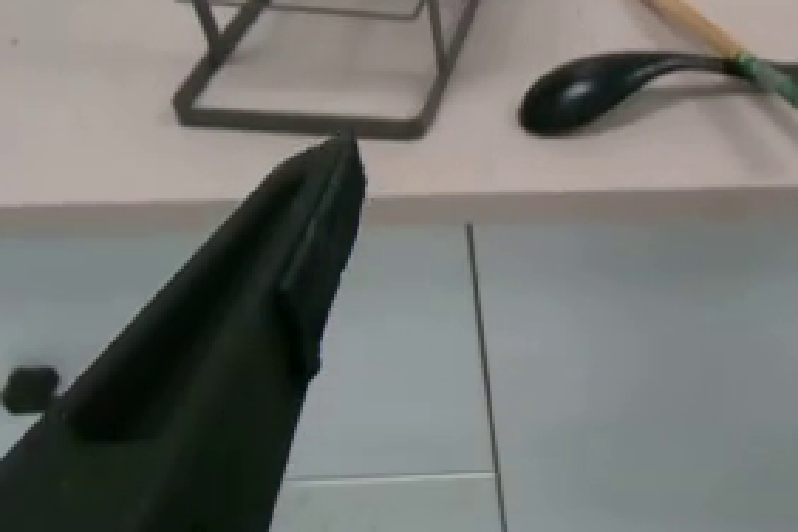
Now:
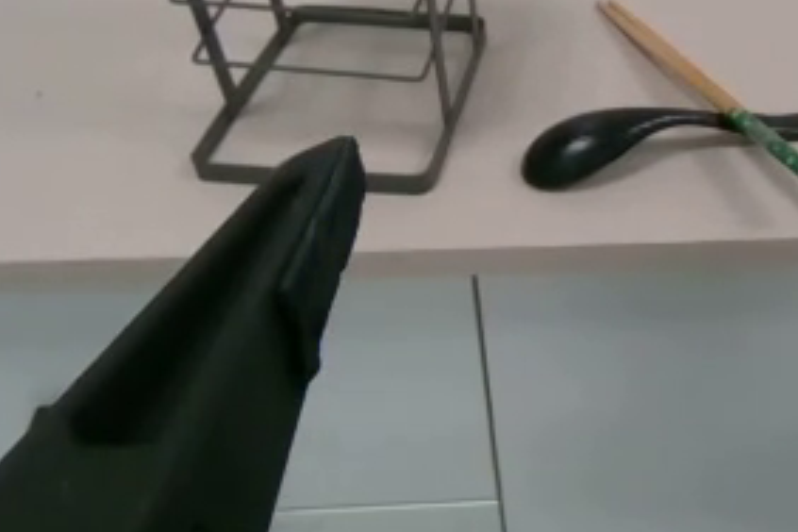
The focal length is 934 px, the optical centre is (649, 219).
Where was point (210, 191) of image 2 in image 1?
[194, 136]
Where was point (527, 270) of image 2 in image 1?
[525, 217]
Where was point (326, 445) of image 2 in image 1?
[316, 410]
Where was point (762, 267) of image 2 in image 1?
[772, 215]
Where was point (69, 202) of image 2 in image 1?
[43, 147]
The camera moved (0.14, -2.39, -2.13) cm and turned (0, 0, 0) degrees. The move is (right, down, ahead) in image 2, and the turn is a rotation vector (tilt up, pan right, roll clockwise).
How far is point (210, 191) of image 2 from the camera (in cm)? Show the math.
In image 1: (194, 136)
Lens distortion: small
Corrected for the turn = (194, 136) rotated by (0, 0, 0) degrees = (194, 136)
Disparity in y = 136 - 191 = -55 px
Pixels from centre = 136 - 219 = -83 px
Depth = (focal length · move down - pixels from centre · move ahead) / disparity = (934 · (-2.39) - (-83) · (-2.13)) / (-55) = (-2232.26 - 176.79) / (-55) = -2409.05 / (-55) = 43.8 cm
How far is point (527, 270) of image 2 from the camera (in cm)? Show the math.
In image 1: (525, 217)
Lens distortion: small
Corrected for the turn = (525, 217) rotated by (0, 0, 0) degrees = (525, 217)
Disparity in y = 217 - 270 = -53 px
Pixels from centre = 217 - 219 = -2 px
Depth = (focal length · move down - pixels from centre · move ahead) / disparity = (934 · (-2.39) - (-2) · (-2.13)) / (-53) = (-2232.26 - 4.26) / (-53) = -2236.52 / (-53) = 42.2 cm
